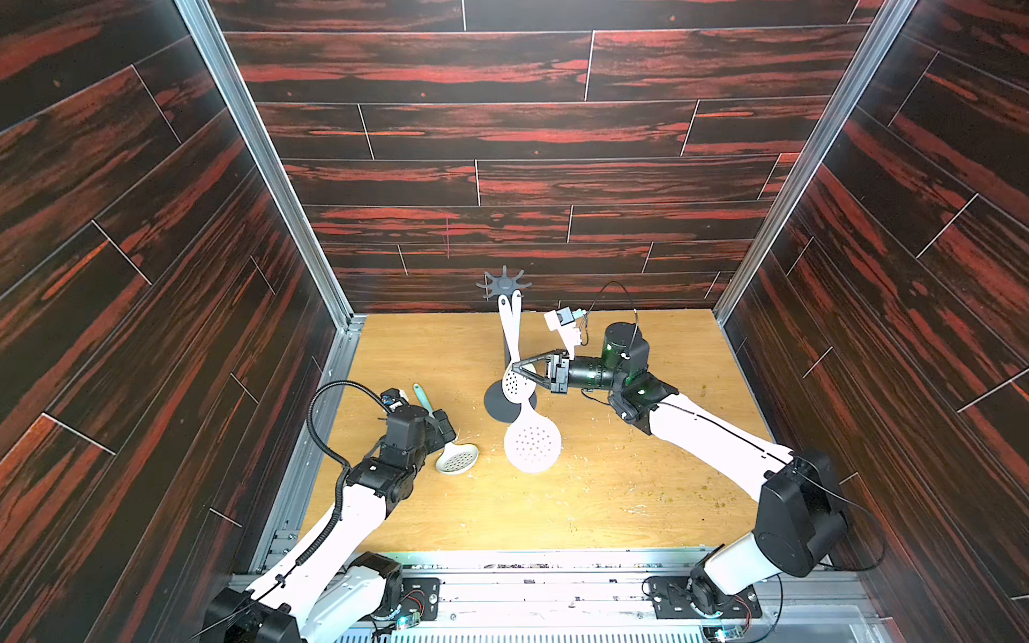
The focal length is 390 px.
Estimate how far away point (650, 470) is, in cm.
92.2
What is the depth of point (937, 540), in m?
0.62
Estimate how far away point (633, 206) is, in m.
0.96
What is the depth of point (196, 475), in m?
0.69
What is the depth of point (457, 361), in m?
1.13
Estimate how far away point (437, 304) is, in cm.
123.8
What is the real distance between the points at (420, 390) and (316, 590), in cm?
62.6
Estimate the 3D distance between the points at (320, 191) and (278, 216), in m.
0.12
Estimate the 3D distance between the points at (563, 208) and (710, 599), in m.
0.85
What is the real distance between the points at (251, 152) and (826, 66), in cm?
116.0
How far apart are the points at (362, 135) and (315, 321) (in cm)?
51.5
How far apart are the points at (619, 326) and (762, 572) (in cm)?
39.3
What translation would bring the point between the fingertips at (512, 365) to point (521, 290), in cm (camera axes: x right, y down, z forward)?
1.6, -13.8, 0.7
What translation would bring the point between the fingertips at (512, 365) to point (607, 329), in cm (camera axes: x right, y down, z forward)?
15.1, -5.9, -8.8
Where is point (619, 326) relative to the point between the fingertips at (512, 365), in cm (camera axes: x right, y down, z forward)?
17.2, -6.5, -8.4
